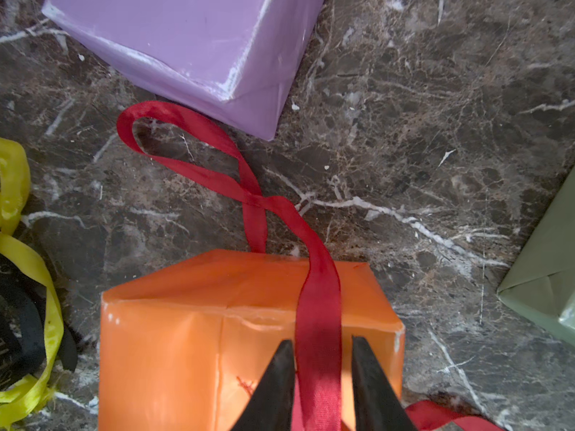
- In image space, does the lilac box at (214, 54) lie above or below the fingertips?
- In the 2D image, the lilac box at (214, 54) is above the fingertips.
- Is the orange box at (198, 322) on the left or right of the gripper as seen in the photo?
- Left, I think.
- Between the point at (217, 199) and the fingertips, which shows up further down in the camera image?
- In the camera image, the fingertips appear further down.
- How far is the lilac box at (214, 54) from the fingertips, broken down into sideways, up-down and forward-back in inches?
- Looks like 2.5 inches left, 4.0 inches up and 3.8 inches forward.
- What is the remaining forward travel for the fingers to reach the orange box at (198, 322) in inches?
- 0.5 inches or so.
